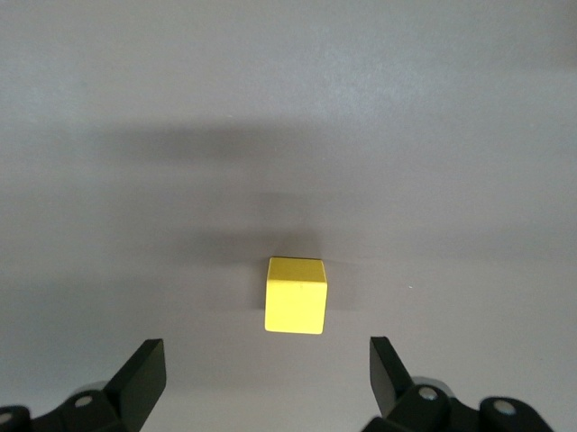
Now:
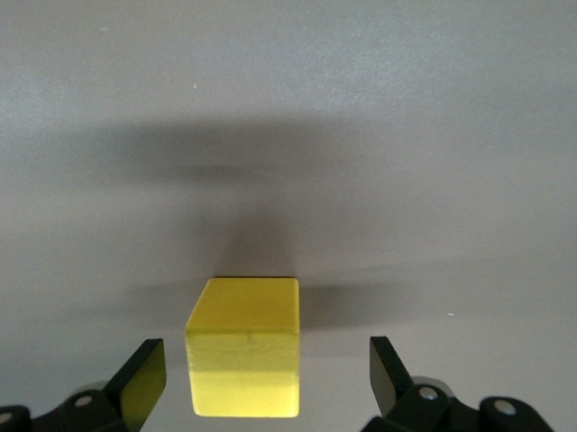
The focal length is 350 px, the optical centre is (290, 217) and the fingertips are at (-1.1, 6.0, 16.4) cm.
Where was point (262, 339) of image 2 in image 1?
[308, 287]
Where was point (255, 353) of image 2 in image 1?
[304, 295]
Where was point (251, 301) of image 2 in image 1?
[298, 269]
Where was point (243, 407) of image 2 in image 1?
[293, 326]
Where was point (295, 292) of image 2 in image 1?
[322, 267]
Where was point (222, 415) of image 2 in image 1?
[280, 331]
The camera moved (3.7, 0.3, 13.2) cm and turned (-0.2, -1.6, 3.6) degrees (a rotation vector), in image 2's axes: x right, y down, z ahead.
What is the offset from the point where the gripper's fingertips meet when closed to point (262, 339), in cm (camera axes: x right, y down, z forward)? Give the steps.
Same point in image 1: (308, 287)
Lens distortion: small
Corrected for the turn = (308, 287) rotated by (0.2, 1.6, -3.6) degrees = (322, 284)
Disparity in x = 322 - 262 = 60 px
Pixels from centre = 322 - 290 = 32 px
Depth = (focal length · move right - pixels from centre · move ahead) / disparity = (350 · 3.7 - 32 · 13.2) / 60 = (1295 - 422.4) / 60 = 872.6 / 60 = 14.5 cm
Right of the camera = (x - centre x) · depth / focal length = (262 - 290) · 14.5 / 350 = -1.2 cm
Down from the camera = (y - centre y) · depth / focal length = (339 - 217) · 14.5 / 350 = 5.1 cm
Offset = (right, down, depth) - fingertips = (-1.2, 5.1, 14.5) - (-1.1, 6.0, 16.4) = (-0.1, -0.9, -1.9) cm
Is that point where the fingertips would close? maybe
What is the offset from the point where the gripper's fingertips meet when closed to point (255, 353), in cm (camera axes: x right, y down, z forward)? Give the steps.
Same point in image 1: (304, 295)
Lens distortion: small
Corrected for the turn = (304, 295) rotated by (0.2, 1.6, -3.6) degrees = (319, 293)
Disparity in x = 319 - 255 = 64 px
Pixels from centre = 319 - 290 = 29 px
Depth = (focal length · move right - pixels from centre · move ahead) / disparity = (350 · 3.7 - 29 · 13.2) / 64 = (1295 - 382.8) / 64 = 912.2 / 64 = 14.3 cm
Right of the camera = (x - centre x) · depth / focal length = (255 - 290) · 14.3 / 350 = -1.4 cm
Down from the camera = (y - centre y) · depth / focal length = (353 - 217) · 14.3 / 350 = 5.6 cm
Offset = (right, down, depth) - fingertips = (-1.4, 5.6, 14.3) - (-1.1, 6.0, 16.4) = (-0.3, -0.4, -2.1) cm
Is that point where the fingertips would close? yes
